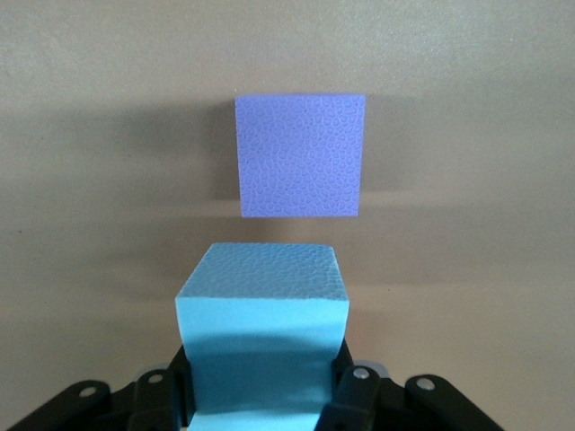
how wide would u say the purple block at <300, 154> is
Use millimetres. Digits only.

60

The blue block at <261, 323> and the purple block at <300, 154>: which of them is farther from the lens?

purple block

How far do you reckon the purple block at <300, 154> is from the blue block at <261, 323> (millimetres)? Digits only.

81

